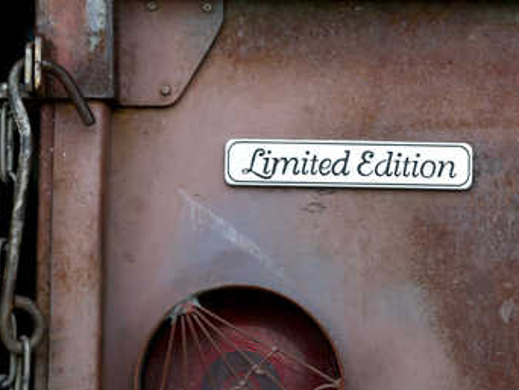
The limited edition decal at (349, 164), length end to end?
It comes to about 13 centimetres.
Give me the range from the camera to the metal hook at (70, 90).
The camera is 61 centimetres from the metal hook at (70, 90).
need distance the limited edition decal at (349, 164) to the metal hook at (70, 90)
Just about 15 centimetres.
